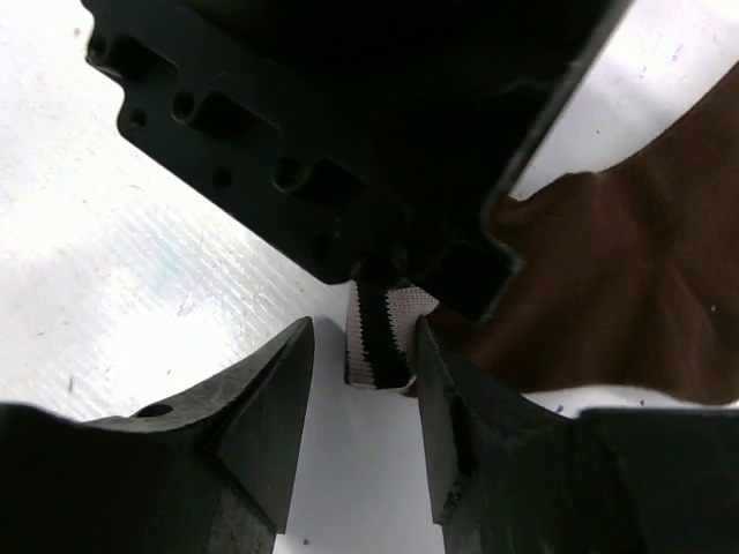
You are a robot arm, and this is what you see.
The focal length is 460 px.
The z-distance from the camera to the spot at (351,356) is 14.7 cm.
The spot at (283,239) sits 6.5 cm from the camera.
Measured from the camera, the spot at (701,338) is 16.4 cm away.
Comparing the spot at (275,75) and the spot at (445,399), the more distant object is the spot at (445,399).
From the viewpoint of this photo, the spot at (150,149) is 7.3 cm away.
The spot at (106,403) appears at a camera distance of 14.8 cm.
Measured point to point, the spot at (150,149) and the spot at (283,239) are 2.9 cm apart.
